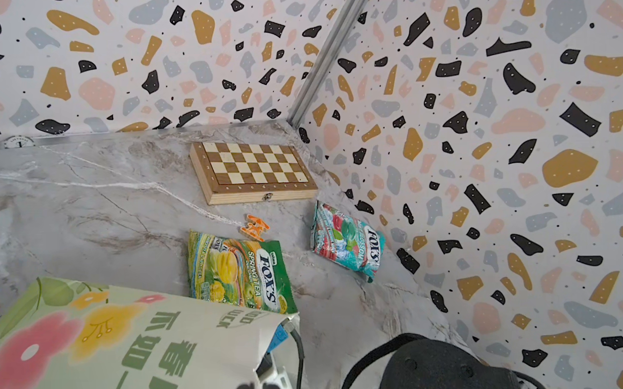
Distance from camera to the point at column 392, row 62: does it exceed 400 mm?
yes

From the camera, how far is the point at column 1, row 92?
about 432 mm

Give me the depth of the point at column 33, row 44.
about 425 mm

Estimate how far from the lens the point at column 13, row 180 is.
about 422 mm

How far is it from the point at column 191, row 218 over to the point at column 465, row 8?
about 595 mm

Depth to the point at column 465, row 8, please.
about 673 mm

Say how far the point at column 33, row 44 is from the point at column 1, row 92.
about 82 mm

What's the 3D distance the point at column 392, row 62 to the point at column 13, row 180?
about 712 mm

